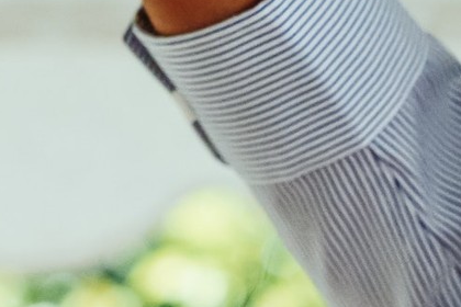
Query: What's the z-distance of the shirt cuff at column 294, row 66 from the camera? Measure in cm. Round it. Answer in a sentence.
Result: Seen from the camera, the shirt cuff at column 294, row 66 lies at a depth of 61 centimeters.
